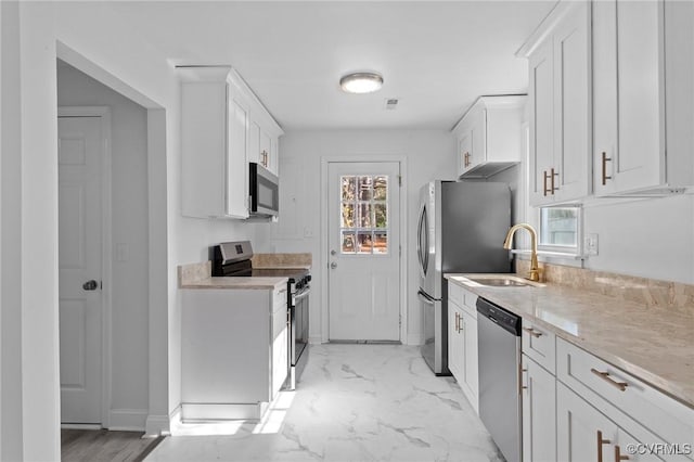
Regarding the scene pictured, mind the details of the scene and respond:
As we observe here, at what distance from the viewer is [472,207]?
362cm

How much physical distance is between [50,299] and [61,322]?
131 cm

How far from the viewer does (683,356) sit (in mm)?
1164

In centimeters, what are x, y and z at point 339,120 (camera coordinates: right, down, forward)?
(-7, -110, 428)

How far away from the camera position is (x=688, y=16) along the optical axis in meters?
1.38

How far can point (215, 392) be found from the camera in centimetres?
282

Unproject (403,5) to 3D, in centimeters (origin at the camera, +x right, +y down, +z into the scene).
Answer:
(28, -109, 207)

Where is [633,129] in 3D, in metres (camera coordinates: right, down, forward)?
(1.05, -0.37, 1.57)

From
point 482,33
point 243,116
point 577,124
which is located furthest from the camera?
point 243,116

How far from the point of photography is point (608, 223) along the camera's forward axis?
2.35m

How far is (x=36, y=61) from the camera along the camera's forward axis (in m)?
1.57

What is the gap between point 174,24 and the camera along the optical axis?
7.40 ft

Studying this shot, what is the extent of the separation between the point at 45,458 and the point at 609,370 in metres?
1.99

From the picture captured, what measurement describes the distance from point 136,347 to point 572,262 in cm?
282

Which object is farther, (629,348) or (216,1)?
(216,1)

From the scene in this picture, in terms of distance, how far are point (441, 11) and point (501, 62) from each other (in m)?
0.84

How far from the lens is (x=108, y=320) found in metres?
2.71

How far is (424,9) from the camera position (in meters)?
2.10

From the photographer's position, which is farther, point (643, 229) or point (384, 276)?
point (384, 276)

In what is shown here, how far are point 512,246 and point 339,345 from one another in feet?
6.87

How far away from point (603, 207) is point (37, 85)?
2738mm

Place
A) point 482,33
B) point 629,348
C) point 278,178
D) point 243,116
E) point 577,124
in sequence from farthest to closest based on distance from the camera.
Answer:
point 278,178, point 243,116, point 482,33, point 577,124, point 629,348

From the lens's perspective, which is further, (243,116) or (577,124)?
(243,116)
